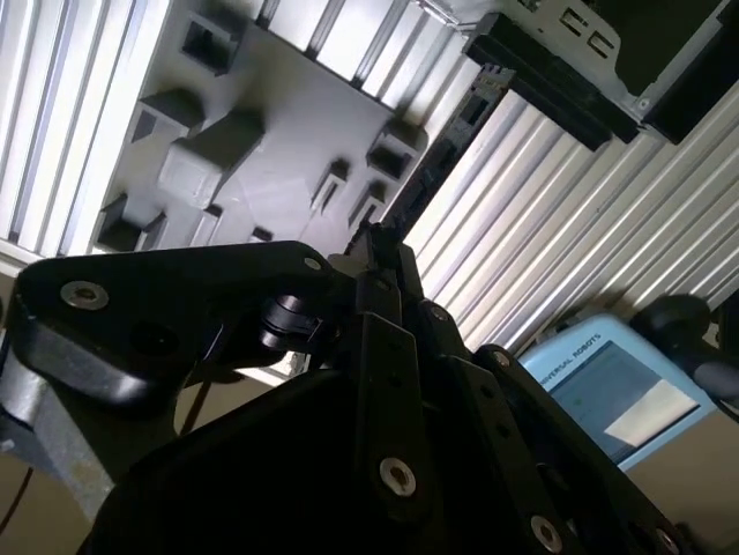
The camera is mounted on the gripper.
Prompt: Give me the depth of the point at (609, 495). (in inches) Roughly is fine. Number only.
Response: 3

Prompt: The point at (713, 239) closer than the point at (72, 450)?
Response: No.

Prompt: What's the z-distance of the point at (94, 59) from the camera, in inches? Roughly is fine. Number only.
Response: 13

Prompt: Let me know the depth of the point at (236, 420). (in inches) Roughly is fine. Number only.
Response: 3

